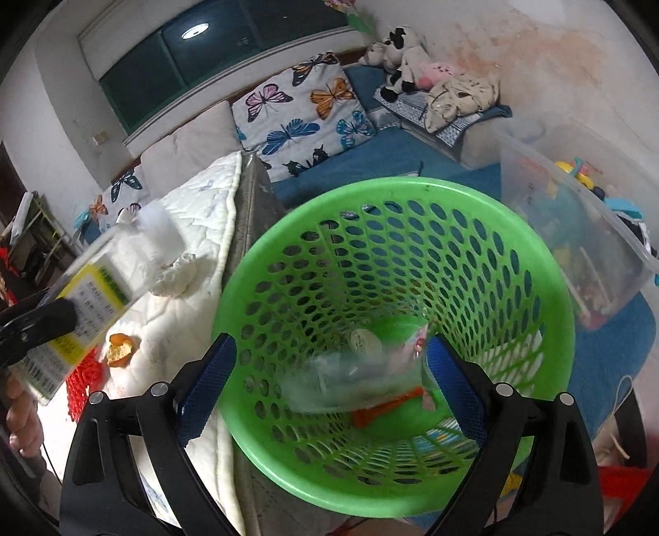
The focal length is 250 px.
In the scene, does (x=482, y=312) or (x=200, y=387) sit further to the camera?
(x=482, y=312)

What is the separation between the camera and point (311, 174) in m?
1.00

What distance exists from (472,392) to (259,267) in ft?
0.63

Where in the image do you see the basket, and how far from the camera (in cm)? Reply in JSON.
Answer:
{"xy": [412, 185], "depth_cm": 22.6}

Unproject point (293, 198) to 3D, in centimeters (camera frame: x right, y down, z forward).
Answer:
(-14.0, -25.2, 92.3)

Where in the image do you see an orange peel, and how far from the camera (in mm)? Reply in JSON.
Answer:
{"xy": [122, 350], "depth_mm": 197}

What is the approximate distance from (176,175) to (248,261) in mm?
1118

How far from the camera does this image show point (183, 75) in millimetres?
1302

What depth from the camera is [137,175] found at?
99.2 centimetres

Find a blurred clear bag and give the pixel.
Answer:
(330, 383)

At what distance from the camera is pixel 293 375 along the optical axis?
24.0 cm

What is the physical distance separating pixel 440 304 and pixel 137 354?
1.224 ft

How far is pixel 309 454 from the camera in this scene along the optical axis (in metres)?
0.14

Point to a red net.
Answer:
(82,379)

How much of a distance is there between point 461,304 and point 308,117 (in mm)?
996

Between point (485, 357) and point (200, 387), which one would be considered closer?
point (200, 387)

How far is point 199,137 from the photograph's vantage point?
946mm

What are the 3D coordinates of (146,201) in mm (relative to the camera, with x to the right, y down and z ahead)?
(-984, -345, 1058)

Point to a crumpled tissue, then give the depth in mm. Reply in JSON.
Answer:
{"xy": [173, 276], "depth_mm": 213}

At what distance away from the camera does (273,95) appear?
2.956ft

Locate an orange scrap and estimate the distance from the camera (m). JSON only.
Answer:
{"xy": [383, 408], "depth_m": 0.287}

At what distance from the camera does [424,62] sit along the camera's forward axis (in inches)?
29.05

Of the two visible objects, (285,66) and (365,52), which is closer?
(365,52)
